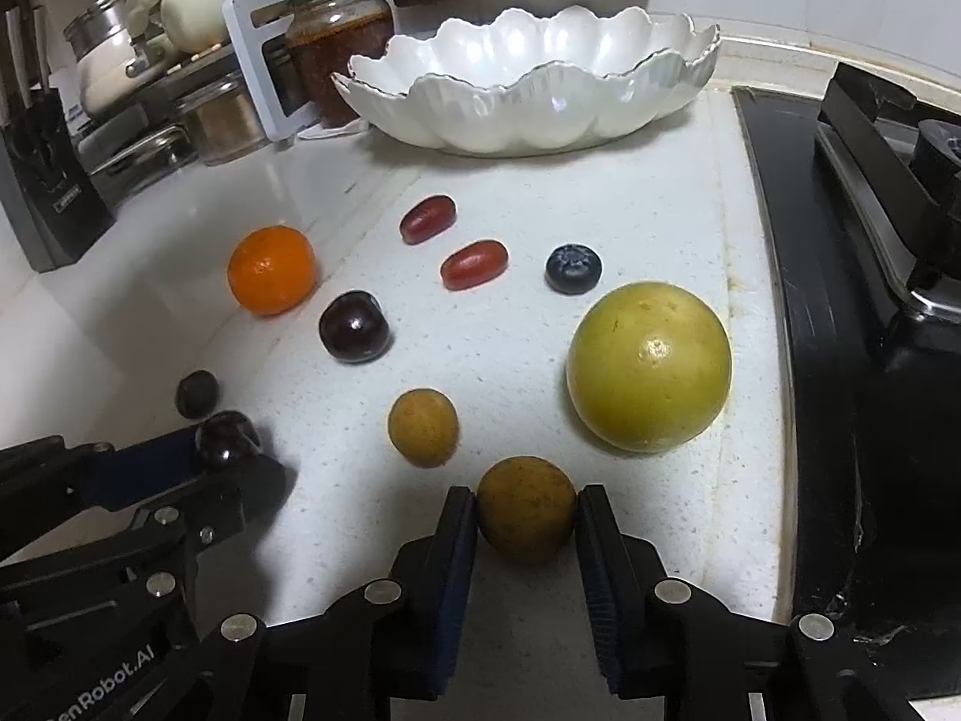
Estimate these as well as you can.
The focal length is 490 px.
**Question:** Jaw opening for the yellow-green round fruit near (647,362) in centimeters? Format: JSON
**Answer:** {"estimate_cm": 4.5}

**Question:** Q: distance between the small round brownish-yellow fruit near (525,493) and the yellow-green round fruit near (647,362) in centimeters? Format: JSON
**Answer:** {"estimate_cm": 4.4}

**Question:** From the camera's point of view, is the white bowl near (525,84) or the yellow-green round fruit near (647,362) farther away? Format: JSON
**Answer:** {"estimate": "white bowl"}

